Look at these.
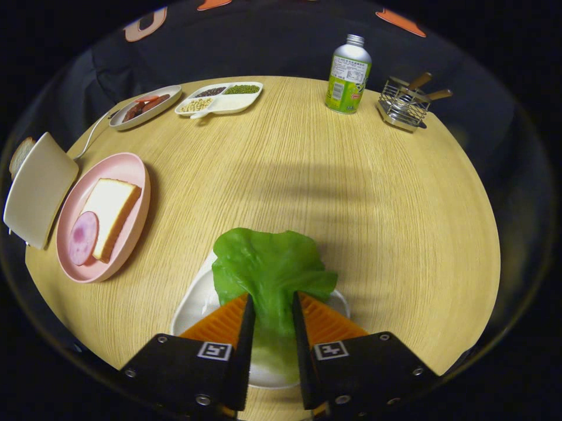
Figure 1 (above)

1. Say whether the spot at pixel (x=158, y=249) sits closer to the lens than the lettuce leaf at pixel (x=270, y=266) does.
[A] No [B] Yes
[A] No
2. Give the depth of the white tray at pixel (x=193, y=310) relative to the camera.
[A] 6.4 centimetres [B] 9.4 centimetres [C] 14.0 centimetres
[C] 14.0 centimetres
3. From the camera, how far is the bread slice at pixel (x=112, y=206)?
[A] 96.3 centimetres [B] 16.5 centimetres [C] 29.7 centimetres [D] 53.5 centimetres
[B] 16.5 centimetres
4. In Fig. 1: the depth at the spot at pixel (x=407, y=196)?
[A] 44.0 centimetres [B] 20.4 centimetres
[B] 20.4 centimetres
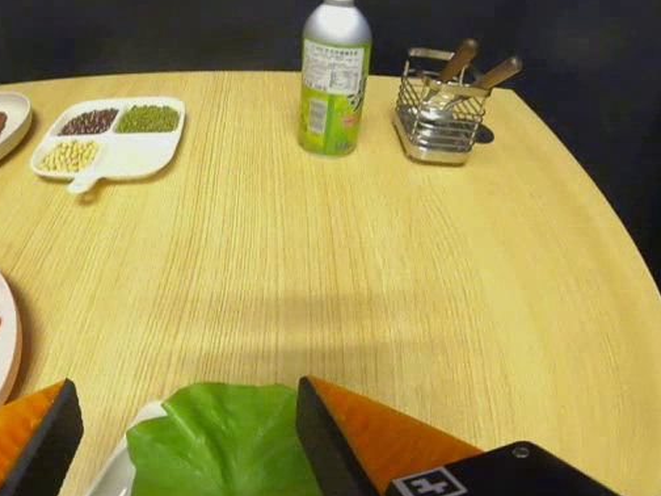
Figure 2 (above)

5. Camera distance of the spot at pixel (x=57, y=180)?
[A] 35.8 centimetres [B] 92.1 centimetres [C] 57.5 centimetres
[A] 35.8 centimetres
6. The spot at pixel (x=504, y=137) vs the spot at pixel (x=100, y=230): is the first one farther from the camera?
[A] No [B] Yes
[B] Yes
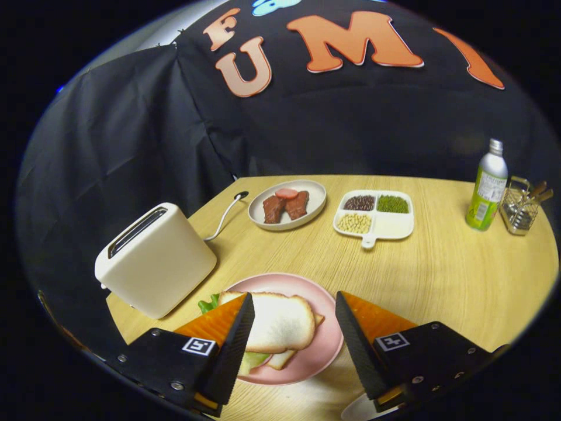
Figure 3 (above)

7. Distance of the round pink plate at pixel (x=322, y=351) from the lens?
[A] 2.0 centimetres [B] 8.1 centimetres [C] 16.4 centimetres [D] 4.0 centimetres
[C] 16.4 centimetres
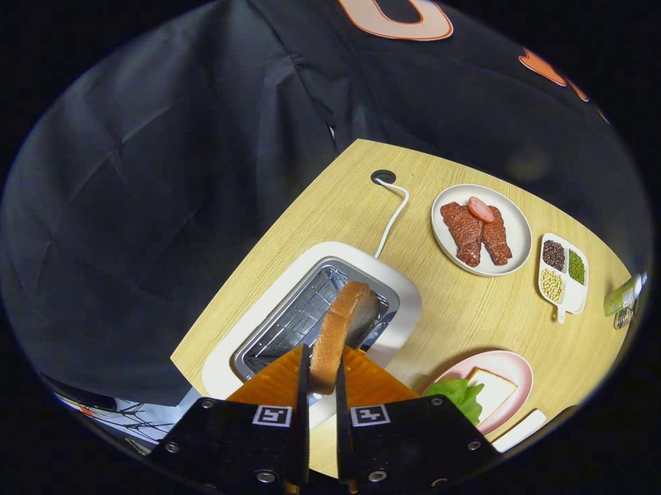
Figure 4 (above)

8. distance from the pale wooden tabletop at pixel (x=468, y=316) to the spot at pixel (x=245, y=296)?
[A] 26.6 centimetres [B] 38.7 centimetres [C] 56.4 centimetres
[B] 38.7 centimetres
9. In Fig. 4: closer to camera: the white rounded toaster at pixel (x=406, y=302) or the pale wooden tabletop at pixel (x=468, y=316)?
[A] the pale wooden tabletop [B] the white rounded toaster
[B] the white rounded toaster
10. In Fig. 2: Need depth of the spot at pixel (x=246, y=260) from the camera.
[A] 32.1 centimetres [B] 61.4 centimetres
[A] 32.1 centimetres
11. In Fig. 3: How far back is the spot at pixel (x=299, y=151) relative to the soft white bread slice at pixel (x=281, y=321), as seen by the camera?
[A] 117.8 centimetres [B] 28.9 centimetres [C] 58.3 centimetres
[C] 58.3 centimetres
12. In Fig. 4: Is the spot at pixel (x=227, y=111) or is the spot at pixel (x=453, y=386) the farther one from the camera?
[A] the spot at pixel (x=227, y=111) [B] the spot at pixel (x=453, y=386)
[A] the spot at pixel (x=227, y=111)
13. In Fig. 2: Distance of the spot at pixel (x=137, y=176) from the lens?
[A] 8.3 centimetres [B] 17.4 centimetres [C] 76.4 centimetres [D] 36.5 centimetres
[D] 36.5 centimetres
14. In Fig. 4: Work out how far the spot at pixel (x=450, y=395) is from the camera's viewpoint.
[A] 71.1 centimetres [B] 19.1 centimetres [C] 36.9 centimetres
[B] 19.1 centimetres
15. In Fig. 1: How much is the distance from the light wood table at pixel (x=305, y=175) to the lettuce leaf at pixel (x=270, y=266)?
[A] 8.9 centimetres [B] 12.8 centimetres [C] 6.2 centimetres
[B] 12.8 centimetres
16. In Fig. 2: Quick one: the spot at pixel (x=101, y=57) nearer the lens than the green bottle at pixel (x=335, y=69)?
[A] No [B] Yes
[A] No
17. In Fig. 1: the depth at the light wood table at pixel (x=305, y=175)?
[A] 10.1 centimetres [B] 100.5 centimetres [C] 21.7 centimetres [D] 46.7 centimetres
[C] 21.7 centimetres
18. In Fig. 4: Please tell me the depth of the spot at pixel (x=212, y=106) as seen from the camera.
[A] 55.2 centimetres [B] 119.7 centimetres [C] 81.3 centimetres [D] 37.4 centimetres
[A] 55.2 centimetres
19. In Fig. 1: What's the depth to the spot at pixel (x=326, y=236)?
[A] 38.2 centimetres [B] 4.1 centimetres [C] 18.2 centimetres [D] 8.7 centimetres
[C] 18.2 centimetres
